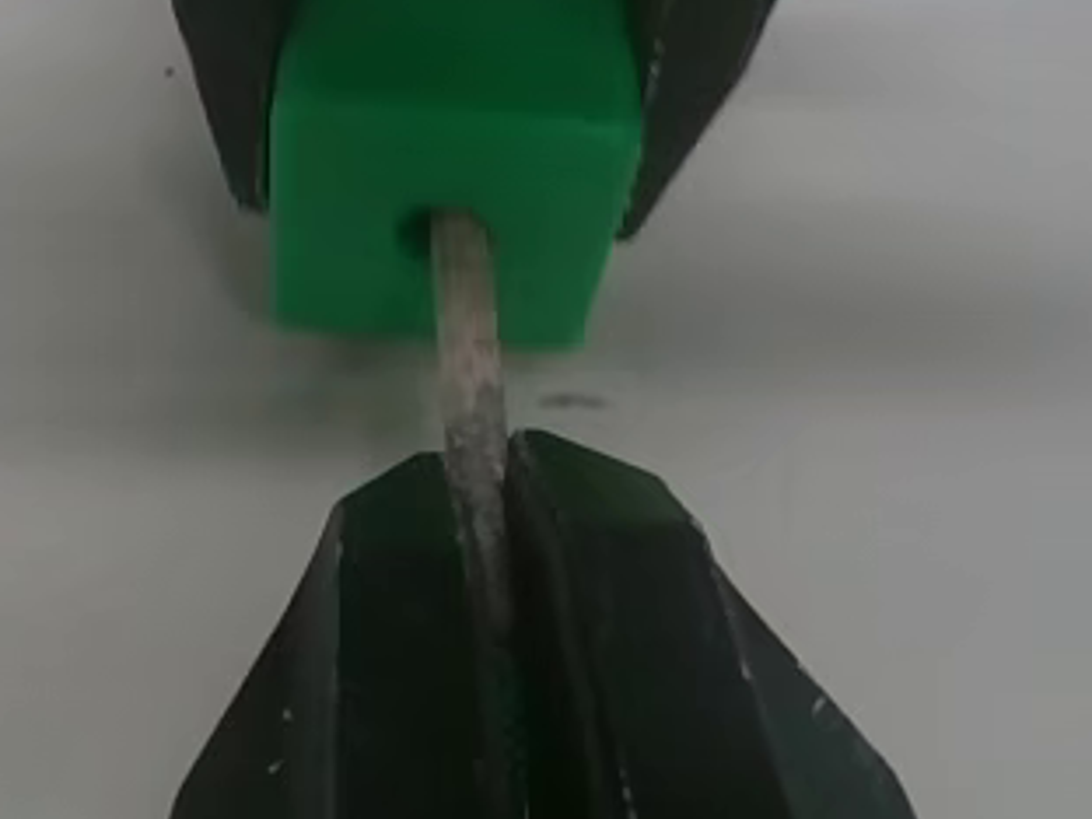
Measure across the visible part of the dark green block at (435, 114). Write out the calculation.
Real span ≈ 2.8 cm
Edges: (275, 101), (641, 131)
Span in pixels = √((641 - 275)² + (131 - 101)²) = 367 px
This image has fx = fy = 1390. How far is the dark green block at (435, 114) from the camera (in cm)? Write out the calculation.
Distance = focal length × real span / span in pixels = 1390 × 2.8 / 367 = 10.6 cm
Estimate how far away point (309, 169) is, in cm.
11.0
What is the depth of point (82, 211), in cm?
13.9
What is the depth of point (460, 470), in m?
0.09
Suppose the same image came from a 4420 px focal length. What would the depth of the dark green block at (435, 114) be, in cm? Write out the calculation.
Distance = focal length × real span / span in pixels = 4420 × 2.8 / 367 = 33.7 cm
